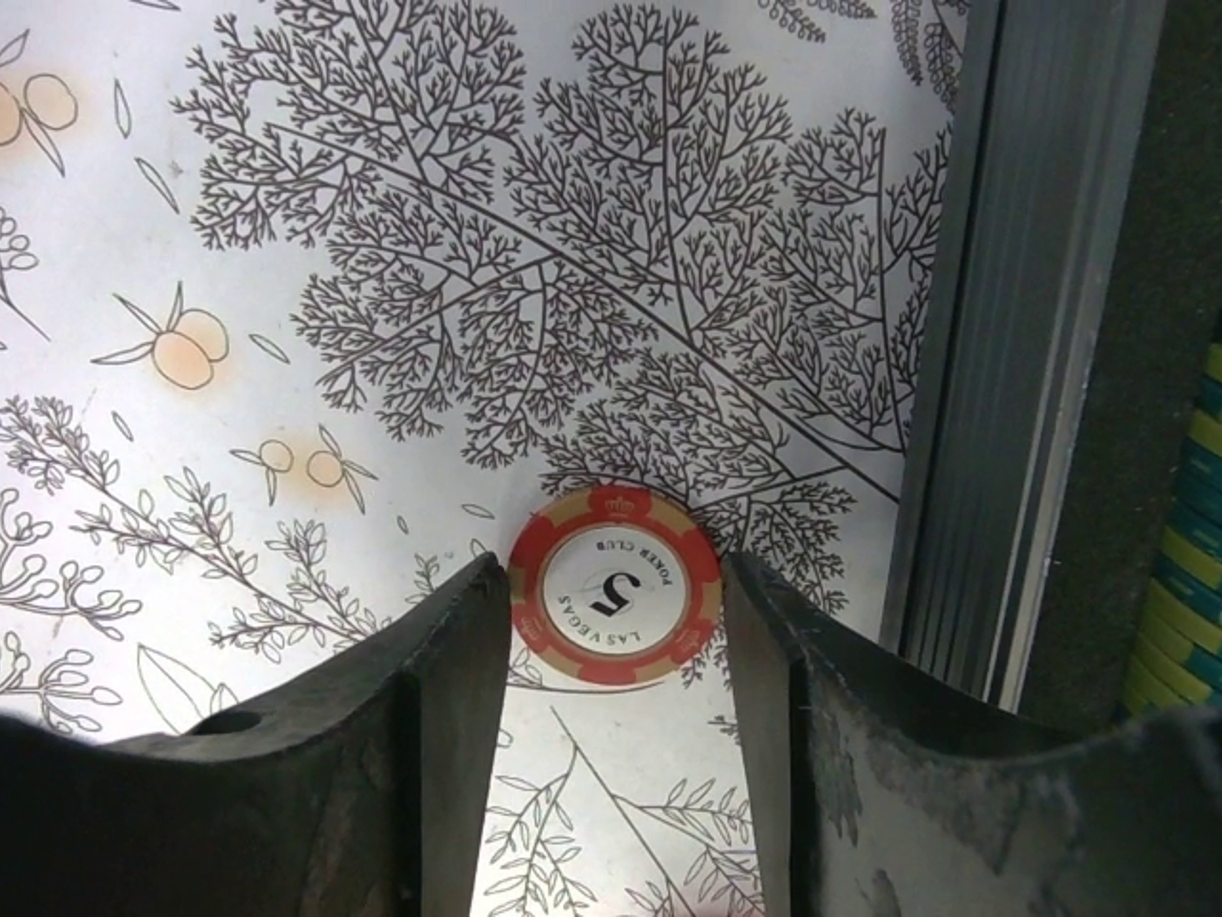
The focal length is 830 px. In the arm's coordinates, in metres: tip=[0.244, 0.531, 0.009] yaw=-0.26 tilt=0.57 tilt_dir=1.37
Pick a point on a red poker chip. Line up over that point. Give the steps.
Red poker chip: pixel (615, 606)
Going straight down, the gripper lands at: (616, 567)
Gap right in the image ≈ 0.000 m
Gap up in the image ≈ -0.008 m
Image right, in the arm's axes = (cos(yaw), sin(yaw)) = (cos(-0.26), sin(-0.26)) = (0.966, -0.257)
Image up, in the arm's axes = (-sin(yaw), cos(yaw)) = (0.257, 0.966)
Move = gap right · image right + gap up · image up = 0.000 · (0.966, -0.257) + (-0.008) · (0.257, 0.966) = (-0.002, -0.008) m
Target = tip + move = (0.244, 0.531) + (-0.002, -0.008) = (0.242, 0.523) m
Distance to move = √((-0.002)² + (-0.008)²) = 0.008 m
Lined up to begin with (within 0.02 m)? 0.008 < 0.02, so yes
